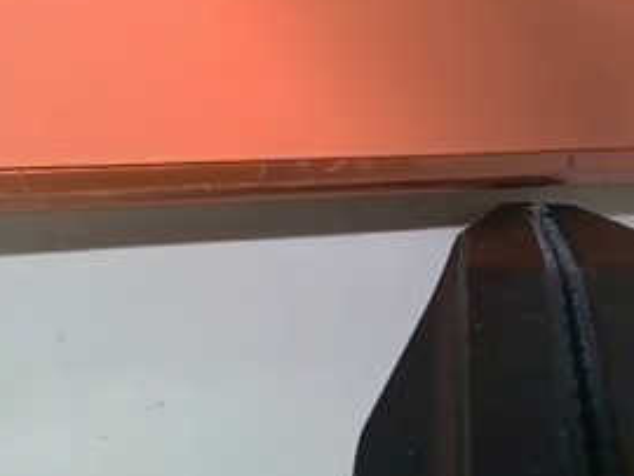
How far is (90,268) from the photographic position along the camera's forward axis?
97 mm

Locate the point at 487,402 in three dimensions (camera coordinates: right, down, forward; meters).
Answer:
(0.012, 0.011, 0.063)

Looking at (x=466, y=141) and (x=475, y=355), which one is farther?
(x=466, y=141)

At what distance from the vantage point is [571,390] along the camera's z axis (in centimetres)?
6.5

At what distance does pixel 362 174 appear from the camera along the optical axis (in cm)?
9.4

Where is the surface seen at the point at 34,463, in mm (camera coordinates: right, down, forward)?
(-27, 22, 95)

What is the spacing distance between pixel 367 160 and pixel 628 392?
1.57 inches

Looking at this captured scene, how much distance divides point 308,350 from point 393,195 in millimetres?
19

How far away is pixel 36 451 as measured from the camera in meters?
0.10

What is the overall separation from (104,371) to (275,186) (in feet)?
0.08

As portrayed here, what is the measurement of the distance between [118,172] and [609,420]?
0.171 feet

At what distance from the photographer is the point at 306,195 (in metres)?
0.10

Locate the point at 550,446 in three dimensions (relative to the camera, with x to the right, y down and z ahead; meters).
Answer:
(0.015, 0.014, 0.060)

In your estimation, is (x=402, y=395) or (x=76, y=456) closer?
(x=402, y=395)

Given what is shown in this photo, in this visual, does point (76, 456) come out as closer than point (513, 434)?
No

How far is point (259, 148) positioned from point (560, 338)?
0.124ft

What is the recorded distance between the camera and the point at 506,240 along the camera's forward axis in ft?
0.27

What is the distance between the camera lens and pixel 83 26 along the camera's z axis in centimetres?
9.0

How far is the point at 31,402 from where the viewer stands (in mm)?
96

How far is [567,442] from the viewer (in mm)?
61
